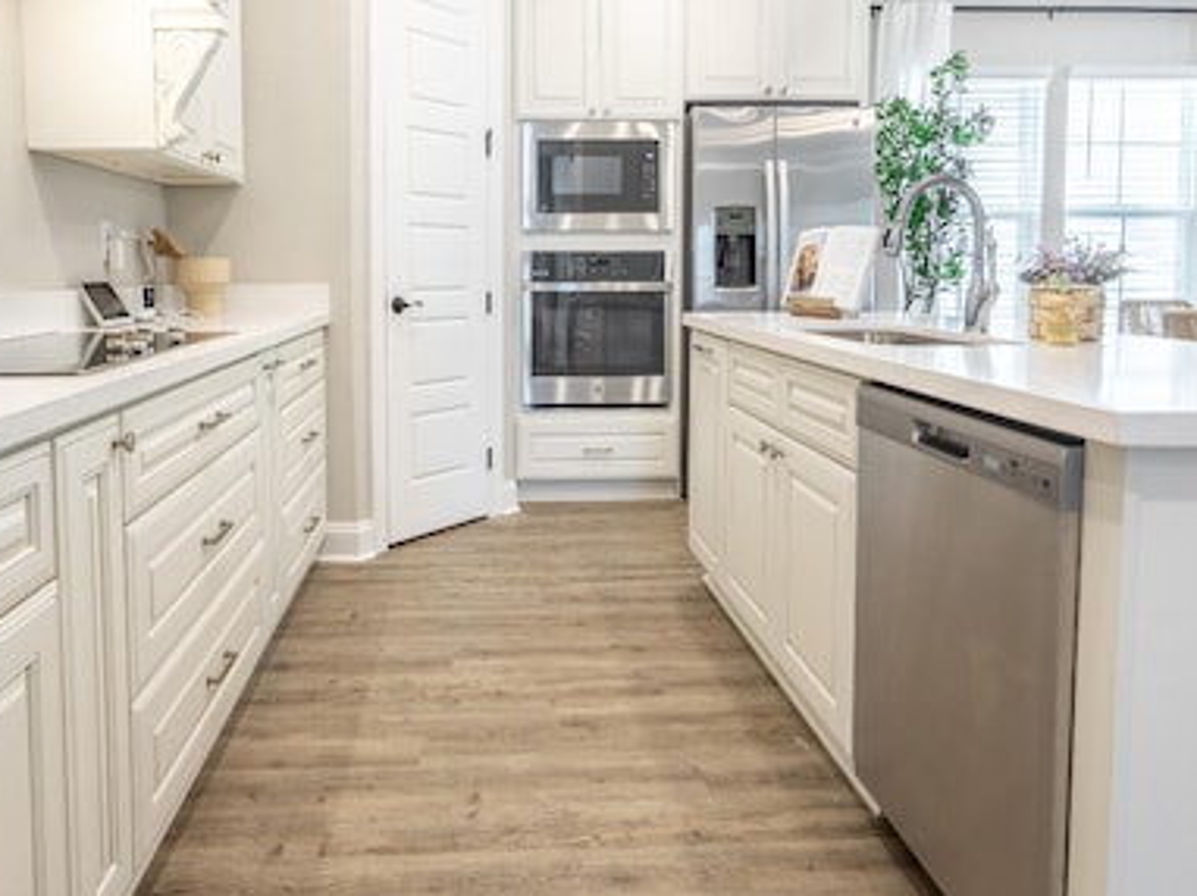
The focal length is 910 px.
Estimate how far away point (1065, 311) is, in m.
1.803
